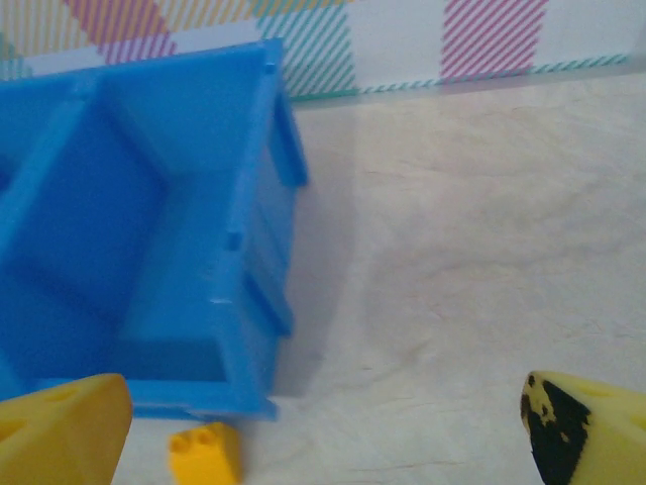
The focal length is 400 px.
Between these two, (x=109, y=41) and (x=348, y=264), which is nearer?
(x=348, y=264)

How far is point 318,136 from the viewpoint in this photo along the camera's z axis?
1.248 feet

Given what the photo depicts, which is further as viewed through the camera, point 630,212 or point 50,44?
point 50,44

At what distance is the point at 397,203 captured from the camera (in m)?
0.322

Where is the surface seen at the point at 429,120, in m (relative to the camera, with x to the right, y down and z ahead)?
(0.103, -0.114, 0.366)

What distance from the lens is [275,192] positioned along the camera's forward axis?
277 mm

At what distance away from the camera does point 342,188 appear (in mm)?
341

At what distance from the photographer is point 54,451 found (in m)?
0.069

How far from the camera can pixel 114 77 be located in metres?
0.299

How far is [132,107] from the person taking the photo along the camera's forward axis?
12.59 inches

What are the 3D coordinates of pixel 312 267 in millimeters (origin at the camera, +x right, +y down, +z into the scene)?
(-4, 18, 304)

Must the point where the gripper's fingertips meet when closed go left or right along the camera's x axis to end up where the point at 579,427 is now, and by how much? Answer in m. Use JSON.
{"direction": "right", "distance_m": 0.048}

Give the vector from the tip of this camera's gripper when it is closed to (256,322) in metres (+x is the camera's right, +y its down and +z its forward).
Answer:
(-0.037, 0.010, 0.134)

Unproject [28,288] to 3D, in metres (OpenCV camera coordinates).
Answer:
(-0.167, 0.026, 0.226)

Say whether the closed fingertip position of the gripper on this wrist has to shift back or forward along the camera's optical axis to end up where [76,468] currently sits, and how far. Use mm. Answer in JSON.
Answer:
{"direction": "back", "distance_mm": 18}

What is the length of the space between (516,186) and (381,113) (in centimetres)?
14.4

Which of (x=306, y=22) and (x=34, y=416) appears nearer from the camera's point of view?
(x=34, y=416)

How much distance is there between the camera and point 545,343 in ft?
0.800

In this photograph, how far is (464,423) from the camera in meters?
0.228

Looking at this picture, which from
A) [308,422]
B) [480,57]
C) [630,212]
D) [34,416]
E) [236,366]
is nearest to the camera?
[34,416]

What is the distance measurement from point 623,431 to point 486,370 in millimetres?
192

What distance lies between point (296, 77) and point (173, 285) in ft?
0.833

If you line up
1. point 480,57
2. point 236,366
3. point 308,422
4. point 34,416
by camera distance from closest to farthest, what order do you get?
point 34,416 → point 236,366 → point 308,422 → point 480,57

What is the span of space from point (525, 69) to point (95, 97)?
396 mm

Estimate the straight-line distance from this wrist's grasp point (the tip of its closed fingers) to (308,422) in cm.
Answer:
16.9

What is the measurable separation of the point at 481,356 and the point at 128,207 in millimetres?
283
